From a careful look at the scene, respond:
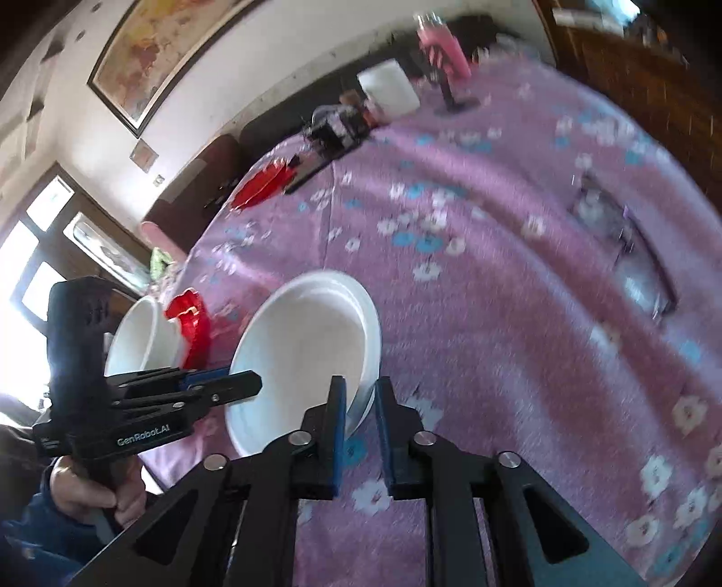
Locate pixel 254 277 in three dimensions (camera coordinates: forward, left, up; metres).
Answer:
(0.345, 0.134, 0.045)

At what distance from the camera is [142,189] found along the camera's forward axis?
6.835 ft

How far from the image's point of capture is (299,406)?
0.178 m

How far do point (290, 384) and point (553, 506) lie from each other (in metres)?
0.176

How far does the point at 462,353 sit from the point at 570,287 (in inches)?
3.36

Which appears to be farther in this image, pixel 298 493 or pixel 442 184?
pixel 442 184

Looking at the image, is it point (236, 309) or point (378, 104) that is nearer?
point (236, 309)

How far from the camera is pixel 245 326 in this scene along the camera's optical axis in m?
0.295

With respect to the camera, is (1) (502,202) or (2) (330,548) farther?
(1) (502,202)

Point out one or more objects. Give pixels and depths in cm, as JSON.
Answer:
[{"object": "bowl", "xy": [307, 342], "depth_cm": 19.5}]

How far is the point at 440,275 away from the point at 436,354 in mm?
64

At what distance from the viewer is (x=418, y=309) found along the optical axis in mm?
197

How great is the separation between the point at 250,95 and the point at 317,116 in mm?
1585

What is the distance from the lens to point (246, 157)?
5.299 feet

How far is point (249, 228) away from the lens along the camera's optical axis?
46.2cm

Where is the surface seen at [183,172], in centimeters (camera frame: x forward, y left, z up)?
(133.7, 108.5, 87.6)

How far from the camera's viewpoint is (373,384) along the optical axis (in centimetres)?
12.4

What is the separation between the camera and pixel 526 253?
0.164 m
